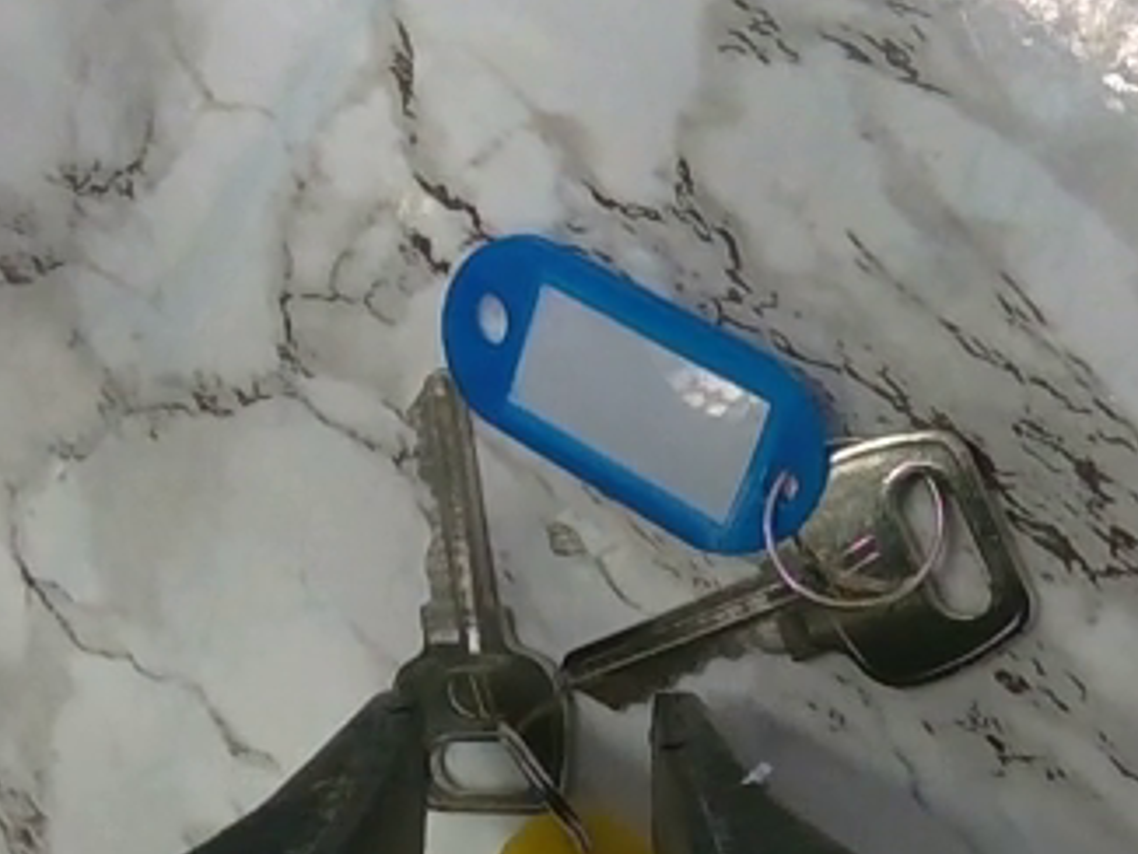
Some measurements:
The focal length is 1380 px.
**A point one quarter of the way from the blue tag at (x=656, y=404) toward the silver key at (x=856, y=537) lies on which side of the blue tag at (x=656, y=404), right or left?**
Right

**Which of the silver key at (x=856, y=537) or the blue tag at (x=656, y=404) would a wiper moving upward from the image's bottom border reach sooner?**
The silver key

**If the robot turned its wrist camera as little as possible so that the silver key at (x=856, y=537) just slipped out of view, would it turn right or left?**
Left

